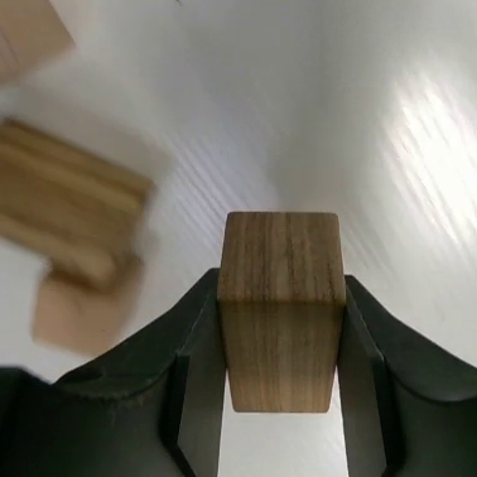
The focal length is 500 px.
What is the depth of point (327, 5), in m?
0.15
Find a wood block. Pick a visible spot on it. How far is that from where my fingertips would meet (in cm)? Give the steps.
Where the fingertips would meet: pixel (279, 286), depth ≈ 14.9 cm
Wood block: pixel (282, 278), depth ≈ 11.6 cm
Forward = object depth - fingertip depth = 11.6 - 14.9 = -3.3 cm
Right of the fingertips ≈ 0.1 cm
Down from the fingertips ≈ -0.7 cm
Distance = √(forward² + right² + down²) = √((-3.3)² + 0.1² + (-0.7)²) = 3.4 cm
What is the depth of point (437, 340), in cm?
20.2
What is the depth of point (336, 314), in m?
0.12
